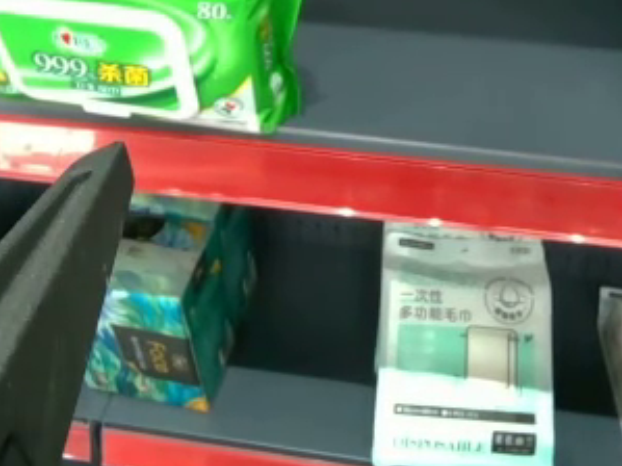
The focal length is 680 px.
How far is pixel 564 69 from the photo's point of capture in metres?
0.439

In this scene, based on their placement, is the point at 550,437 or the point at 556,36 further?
the point at 550,437

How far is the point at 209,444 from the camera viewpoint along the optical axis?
643mm

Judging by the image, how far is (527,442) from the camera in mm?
624

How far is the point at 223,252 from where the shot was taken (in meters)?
0.649

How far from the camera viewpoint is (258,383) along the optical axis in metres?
0.695

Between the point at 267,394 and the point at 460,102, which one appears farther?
the point at 267,394

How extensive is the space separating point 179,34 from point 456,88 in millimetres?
180

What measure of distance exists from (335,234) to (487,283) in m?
0.209

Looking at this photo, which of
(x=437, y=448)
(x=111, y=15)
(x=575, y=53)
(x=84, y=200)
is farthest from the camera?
(x=437, y=448)

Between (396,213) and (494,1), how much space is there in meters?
0.222

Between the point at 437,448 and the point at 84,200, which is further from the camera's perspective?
the point at 437,448

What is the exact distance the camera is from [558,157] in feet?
1.201

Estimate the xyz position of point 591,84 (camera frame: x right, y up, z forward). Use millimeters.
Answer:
(181, 96, 427)

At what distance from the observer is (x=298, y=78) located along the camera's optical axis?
42.4 centimetres

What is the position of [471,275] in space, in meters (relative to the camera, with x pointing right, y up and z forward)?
(0.157, -0.041, 0.669)

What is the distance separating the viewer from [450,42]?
45.8cm

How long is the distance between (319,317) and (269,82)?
0.434 meters

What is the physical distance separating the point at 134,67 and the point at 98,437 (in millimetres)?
431

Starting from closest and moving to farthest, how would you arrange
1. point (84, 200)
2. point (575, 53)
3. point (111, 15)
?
point (84, 200)
point (111, 15)
point (575, 53)

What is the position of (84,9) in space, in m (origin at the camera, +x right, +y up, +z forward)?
(-0.107, 0.106, 0.323)

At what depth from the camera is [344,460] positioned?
635 mm

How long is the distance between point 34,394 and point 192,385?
55.6 centimetres
